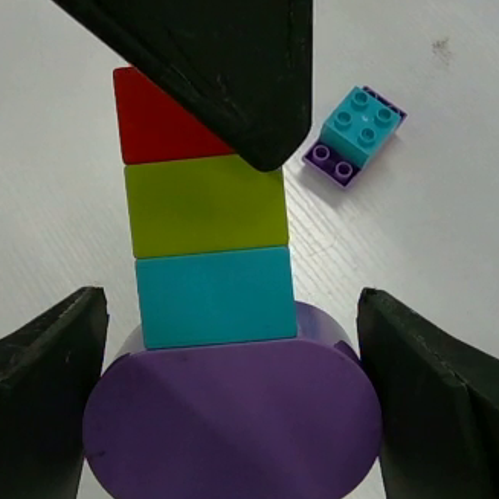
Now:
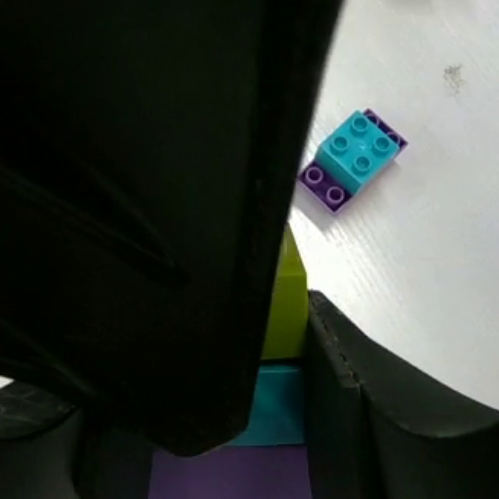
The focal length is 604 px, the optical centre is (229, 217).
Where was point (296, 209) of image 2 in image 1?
[306, 190]
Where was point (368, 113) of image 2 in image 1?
[366, 89]
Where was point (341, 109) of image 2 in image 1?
[339, 90]
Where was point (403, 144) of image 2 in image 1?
[403, 115]
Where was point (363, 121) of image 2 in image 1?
[364, 95]
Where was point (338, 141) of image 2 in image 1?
[341, 116]
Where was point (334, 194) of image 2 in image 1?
[343, 169]
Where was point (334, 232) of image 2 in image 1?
[346, 207]
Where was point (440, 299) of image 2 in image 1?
[456, 262]
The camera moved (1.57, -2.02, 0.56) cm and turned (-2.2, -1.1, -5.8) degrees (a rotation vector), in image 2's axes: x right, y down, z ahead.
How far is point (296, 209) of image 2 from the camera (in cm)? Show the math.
In image 1: (306, 190)
Lens distortion: small
Corrected for the turn = (306, 190) rotated by (2.2, 1.1, 5.8) degrees = (322, 175)
Parallax in y = 175 − 209 = -34 px
Pixels from centre = 175 − 217 = -42 px
Depth = (focal length × move down − pixels from centre × move ahead) ÷ parallax = (604 × (-2.02) − (-42) × 0.56) ÷ (-34) = (-1220.08 − (-23.52)) ÷ (-34) = -1196.56 ÷ (-34) = 35.2 cm
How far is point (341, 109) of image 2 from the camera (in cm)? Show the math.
In image 1: (339, 90)
Lens distortion: small
Corrected for the turn = (339, 90) rotated by (2.2, 1.1, 5.8) degrees = (366, 78)
Parallax in y = 78 − 109 = -31 px
Pixels from centre = 78 − 217 = -139 px
Depth = (focal length × move down − pixels from centre × move ahead) ÷ parallax = (604 × (-2.02) − (-139) × 0.56) ÷ (-31) = (-1220.08 − (-77.84)) ÷ (-31) = -1142.24 ÷ (-31) = 36.8 cm
